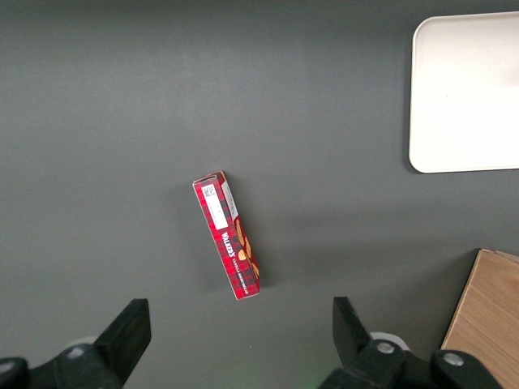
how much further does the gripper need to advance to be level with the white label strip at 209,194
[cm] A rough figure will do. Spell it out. thirty-four centimetres
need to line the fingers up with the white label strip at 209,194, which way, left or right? left
